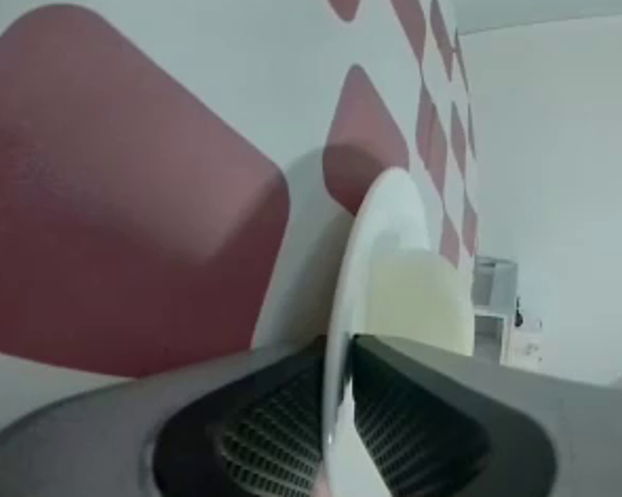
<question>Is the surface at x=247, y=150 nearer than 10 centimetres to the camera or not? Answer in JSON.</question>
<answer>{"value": true}</answer>
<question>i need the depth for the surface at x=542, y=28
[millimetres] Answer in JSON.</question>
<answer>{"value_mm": 1335}</answer>
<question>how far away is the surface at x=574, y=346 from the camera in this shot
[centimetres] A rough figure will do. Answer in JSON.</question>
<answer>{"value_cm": 223}</answer>
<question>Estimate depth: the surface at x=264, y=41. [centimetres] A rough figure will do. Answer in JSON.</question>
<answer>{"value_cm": 8}</answer>
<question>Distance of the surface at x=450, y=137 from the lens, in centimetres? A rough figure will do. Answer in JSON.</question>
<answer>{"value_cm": 27}</answer>
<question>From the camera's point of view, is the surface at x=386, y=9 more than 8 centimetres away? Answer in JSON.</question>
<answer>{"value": true}</answer>
